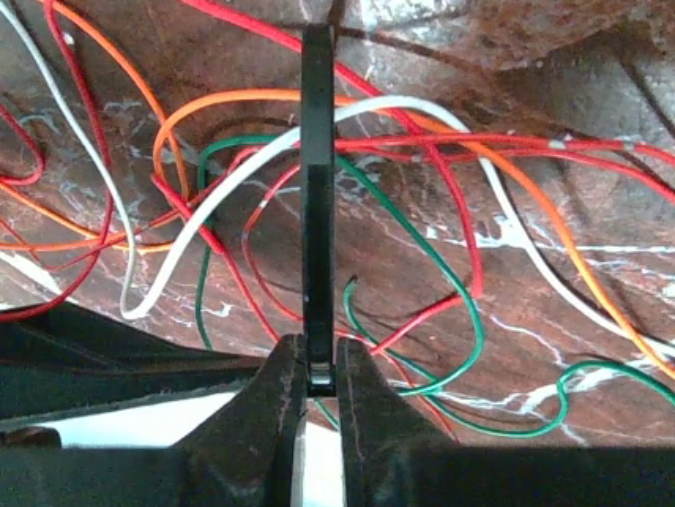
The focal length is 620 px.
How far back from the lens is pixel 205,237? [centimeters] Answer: ~19.5 centimeters.
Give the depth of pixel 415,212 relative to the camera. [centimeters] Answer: ~15.2 centimeters.
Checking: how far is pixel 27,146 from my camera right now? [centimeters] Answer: ~20.1 centimeters.
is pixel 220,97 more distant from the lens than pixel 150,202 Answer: Nope.
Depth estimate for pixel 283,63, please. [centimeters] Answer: ~13.2 centimeters.
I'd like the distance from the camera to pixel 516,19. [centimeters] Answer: ~10.4 centimeters.
